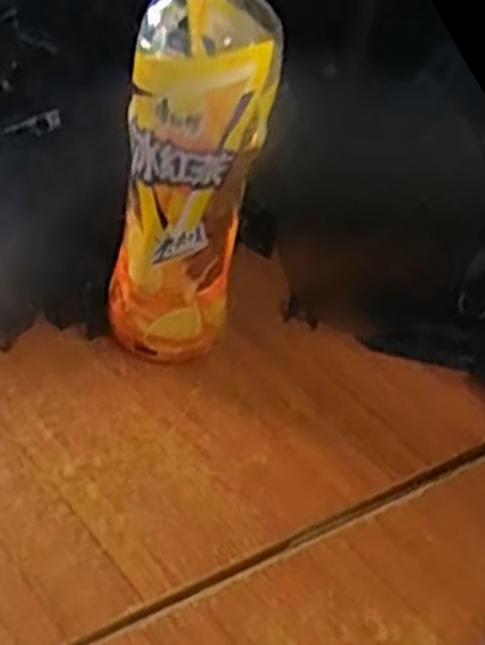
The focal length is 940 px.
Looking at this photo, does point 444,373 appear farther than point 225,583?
Yes

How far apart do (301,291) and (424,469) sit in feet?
0.526

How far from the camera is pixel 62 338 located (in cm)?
53.5

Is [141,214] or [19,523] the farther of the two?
[141,214]

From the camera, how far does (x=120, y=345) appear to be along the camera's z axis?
1.730 feet

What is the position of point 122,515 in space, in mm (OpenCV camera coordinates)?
(-55, 90, 430)

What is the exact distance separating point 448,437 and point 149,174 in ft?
0.703

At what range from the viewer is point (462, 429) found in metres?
0.529

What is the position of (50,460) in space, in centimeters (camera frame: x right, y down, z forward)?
(-9.3, 6.7, 45.1)

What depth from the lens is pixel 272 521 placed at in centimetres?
44.5

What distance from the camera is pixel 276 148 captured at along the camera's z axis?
0.719m

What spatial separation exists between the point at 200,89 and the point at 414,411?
0.217 meters

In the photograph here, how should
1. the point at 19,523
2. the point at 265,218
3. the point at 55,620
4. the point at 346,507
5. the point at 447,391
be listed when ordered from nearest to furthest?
1. the point at 55,620
2. the point at 19,523
3. the point at 346,507
4. the point at 447,391
5. the point at 265,218

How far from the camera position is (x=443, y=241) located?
618mm

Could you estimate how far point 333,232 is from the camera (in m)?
0.635

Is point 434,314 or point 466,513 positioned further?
point 434,314

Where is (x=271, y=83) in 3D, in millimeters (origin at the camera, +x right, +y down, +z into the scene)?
(13, -111, 460)

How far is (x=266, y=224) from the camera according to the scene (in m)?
0.653

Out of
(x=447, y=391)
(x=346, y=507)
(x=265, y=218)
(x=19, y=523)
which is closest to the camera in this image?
(x=19, y=523)

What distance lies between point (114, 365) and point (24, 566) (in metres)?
0.153

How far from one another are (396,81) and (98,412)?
1.108 ft

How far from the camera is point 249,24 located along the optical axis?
0.450 metres

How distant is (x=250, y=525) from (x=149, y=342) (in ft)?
0.416
